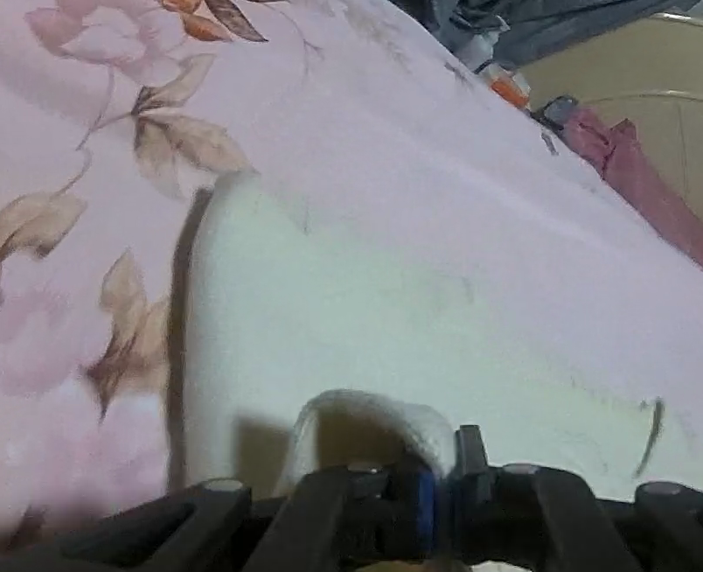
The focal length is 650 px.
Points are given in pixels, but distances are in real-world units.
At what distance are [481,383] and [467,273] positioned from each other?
5.4 cm

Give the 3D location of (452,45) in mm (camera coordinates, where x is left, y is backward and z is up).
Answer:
(-204, -1302, 511)

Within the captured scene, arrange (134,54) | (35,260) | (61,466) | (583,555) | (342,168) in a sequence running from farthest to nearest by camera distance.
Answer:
(342,168) > (134,54) > (35,260) > (61,466) > (583,555)

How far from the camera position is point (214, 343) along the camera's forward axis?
0.17 m

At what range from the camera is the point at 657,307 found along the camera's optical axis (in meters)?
0.42

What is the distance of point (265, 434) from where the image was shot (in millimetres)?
167

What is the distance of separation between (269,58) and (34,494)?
0.625 ft

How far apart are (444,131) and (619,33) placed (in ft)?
4.29

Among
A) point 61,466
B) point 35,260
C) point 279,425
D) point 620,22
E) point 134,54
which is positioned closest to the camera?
point 61,466

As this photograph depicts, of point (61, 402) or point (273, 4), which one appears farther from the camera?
point (273, 4)

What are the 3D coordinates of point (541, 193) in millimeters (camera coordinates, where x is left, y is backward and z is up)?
(-113, -377, 56)

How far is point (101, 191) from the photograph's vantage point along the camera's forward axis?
0.17 metres

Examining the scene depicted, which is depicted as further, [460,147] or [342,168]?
[460,147]

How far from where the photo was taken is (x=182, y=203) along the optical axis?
0.629 feet

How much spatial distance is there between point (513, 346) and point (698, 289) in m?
0.32

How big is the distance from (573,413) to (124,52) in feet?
0.78

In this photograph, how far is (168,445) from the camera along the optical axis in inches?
6.00

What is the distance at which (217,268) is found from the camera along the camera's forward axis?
0.19 m

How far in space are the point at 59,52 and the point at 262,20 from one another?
0.11 metres

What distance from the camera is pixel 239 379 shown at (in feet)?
0.56

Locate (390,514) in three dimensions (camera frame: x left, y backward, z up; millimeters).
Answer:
(-6, -103, -38)

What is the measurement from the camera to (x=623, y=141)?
155.2cm

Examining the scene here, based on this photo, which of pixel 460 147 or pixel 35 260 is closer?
pixel 35 260
